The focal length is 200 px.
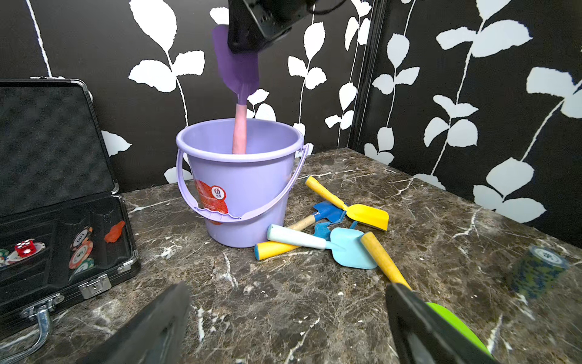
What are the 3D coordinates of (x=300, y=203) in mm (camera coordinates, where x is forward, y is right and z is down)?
(502, 36, 63)

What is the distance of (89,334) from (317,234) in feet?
1.11

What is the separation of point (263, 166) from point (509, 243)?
0.53 m

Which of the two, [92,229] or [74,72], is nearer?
[92,229]

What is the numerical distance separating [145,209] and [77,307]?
0.676ft

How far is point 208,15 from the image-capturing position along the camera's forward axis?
1.589ft

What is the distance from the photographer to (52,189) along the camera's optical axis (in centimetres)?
37.2

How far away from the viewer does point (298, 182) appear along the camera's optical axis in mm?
592

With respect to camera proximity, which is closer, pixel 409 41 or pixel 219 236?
pixel 219 236

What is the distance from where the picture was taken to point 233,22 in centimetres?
25.5

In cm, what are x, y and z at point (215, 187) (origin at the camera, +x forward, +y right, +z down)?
(30.1, -10.3, 1.6)

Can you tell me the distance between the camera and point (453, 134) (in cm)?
62.9

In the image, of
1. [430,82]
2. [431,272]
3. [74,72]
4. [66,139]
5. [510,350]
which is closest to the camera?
[510,350]

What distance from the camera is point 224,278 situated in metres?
0.31

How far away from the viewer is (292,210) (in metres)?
0.48

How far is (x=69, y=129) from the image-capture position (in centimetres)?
37.4

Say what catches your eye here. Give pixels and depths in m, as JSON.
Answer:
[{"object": "blue spade", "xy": [327, 211], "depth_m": 0.461}, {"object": "purple spade", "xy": [239, 72], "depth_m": 0.310}]

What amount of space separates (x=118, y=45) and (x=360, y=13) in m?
0.74
